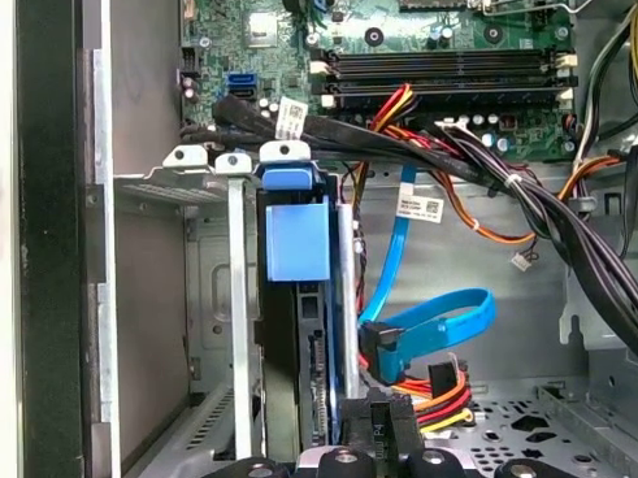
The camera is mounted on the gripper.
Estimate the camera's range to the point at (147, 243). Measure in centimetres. 26.4 cm
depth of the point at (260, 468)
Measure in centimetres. 10.6 cm
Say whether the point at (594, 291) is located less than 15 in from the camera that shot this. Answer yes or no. yes
